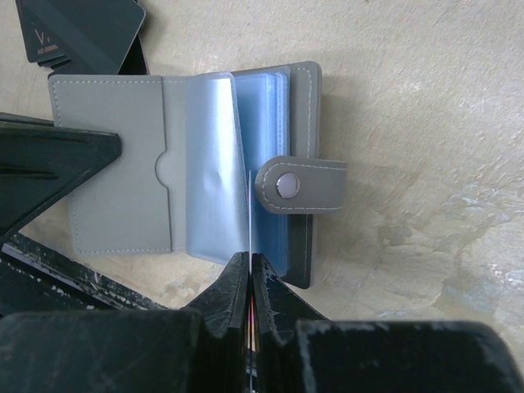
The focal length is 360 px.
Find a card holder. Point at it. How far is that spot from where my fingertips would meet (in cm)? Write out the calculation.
Where the fingertips would meet: pixel (251, 264), depth: about 14.8 cm
Card holder: pixel (135, 213), depth: about 20.9 cm
Ahead = object depth - fingertip depth = 20.9 - 14.8 = 6.1 cm
Right of the fingertips: about -6.9 cm
Down from the fingertips: about -1.9 cm
Total distance = sqrt(ahead^2 + right^2 + down^2) = sqrt(6.1^2 + (-6.9)^2 + (-1.9)^2) = 9.4 cm
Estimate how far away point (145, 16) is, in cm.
20.8
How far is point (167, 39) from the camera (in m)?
0.206
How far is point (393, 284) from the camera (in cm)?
18.2
